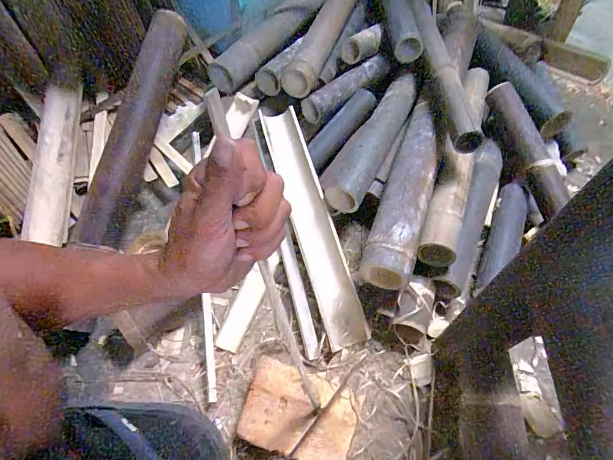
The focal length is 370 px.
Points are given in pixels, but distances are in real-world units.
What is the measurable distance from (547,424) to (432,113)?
57.5 cm

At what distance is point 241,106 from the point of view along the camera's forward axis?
777mm

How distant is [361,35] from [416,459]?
33.91 inches

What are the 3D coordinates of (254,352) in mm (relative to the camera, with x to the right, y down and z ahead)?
(-86, 204, 617)

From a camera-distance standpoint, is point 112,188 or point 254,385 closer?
point 254,385

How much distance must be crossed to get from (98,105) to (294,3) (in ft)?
1.77

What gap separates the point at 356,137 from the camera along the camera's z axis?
80.9cm

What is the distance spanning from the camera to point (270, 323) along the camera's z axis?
660 mm

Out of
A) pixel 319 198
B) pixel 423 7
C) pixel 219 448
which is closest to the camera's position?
pixel 219 448

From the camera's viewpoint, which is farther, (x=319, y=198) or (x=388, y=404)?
(x=319, y=198)

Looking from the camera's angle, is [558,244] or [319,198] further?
[319,198]

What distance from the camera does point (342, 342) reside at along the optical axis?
2.067 feet

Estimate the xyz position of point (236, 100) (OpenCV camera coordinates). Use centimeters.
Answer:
(-14.6, -27.3, 77.1)

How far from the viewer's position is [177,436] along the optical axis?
0.53 m

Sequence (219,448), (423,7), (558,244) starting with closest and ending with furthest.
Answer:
(558,244), (219,448), (423,7)

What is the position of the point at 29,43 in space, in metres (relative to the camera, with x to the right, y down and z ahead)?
(-0.570, -0.386, 0.761)

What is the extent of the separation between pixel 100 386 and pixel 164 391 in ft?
0.32

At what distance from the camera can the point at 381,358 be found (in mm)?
619

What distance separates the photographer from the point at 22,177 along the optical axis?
655mm

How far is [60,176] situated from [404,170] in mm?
643

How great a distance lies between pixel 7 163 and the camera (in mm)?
631

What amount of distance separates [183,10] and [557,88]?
967 millimetres

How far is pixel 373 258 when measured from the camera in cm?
58.7
